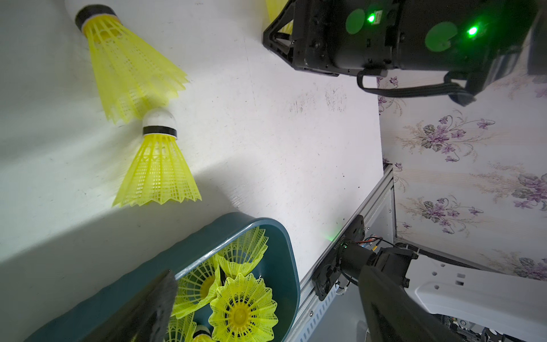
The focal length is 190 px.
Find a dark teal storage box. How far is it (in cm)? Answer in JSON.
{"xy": [71, 327], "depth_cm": 13.1}
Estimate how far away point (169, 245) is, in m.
0.197
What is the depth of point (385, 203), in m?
0.584
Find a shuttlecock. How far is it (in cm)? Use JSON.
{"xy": [158, 179], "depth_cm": 14.5}
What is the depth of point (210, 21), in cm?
19.6
